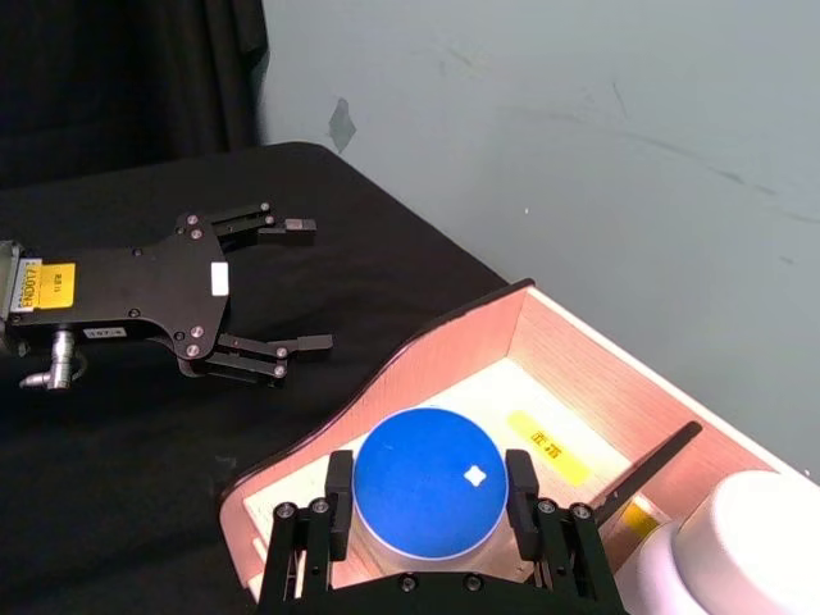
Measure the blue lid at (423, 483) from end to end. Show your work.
Physical span ≈ 4.6 cm
Endpoints: (354, 483), (506, 483)
Span in pixels = 506 - 354 = 152 px
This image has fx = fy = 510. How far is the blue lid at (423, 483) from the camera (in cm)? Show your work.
Distance from the camera = focal length * physical span / span in pixels = 510 * 4.6 / 152 = 15.4 cm
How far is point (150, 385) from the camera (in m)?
0.38
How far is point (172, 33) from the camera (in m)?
0.74
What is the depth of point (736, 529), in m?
0.12
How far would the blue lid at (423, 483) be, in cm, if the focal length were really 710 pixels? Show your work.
Distance from the camera = focal length * physical span / span in pixels = 710 * 4.6 / 152 = 21.5 cm
